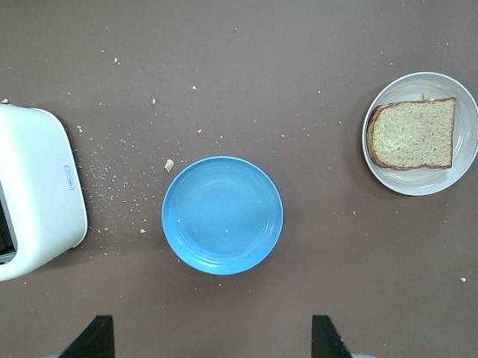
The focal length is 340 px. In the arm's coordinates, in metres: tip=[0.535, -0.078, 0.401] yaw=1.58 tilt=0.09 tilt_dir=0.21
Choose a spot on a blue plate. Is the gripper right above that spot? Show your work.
Blue plate: pixel (221, 213)
Where the gripper would land: (225, 191)
Error right in the image ~ -0.007 m
Error up in the image ~ -0.038 m
Image right, in the arm's axes = (cos(yaw), sin(yaw)) = (cos(1.58), sin(1.58)) = (-0.009, 1.000)
Image up, in the arm's axes = (-sin(yaw), cos(yaw)) = (-1.000, -0.009)
Move = error right * image right + error up * image up = -0.007 * (-0.009, 1.000) + (-0.038) * (-1.000, -0.009) = (0.038, -0.007) m
Target = tip + move = (0.535, -0.078) + (0.038, -0.007) = (0.573, -0.085) m
Length of the move = sqrt(0.038**2 + (-0.007)**2) = 0.039 m
Lined up (within 0.02 m)? 0.039 >= 0.02, so no
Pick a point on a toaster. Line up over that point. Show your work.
Toaster: pixel (16, 169)
Where the gripper would land: (225, 191)
Error right in the image ~ -0.247 m
Error up in the image ~ 0.055 m
Image right, in the arm's axes = (cos(yaw), sin(yaw)) = (cos(1.58), sin(1.58)) = (-0.009, 1.000)
Image up, in the arm's axes = (-sin(yaw), cos(yaw)) = (-1.000, -0.009)
Move = error right * image right + error up * image up = -0.247 * (-0.009, 1.000) + 0.055 * (-1.000, -0.009) = (-0.053, -0.247) m
Target = tip + move = (0.535, -0.078) + (-0.053, -0.247) = (0.482, -0.325) m
Length of the move = sqrt((-0.053)**2 + (-0.247)**2) = 0.253 m
Lined up before the move (within 0.02 m)? 0.253 >= 0.02, so no
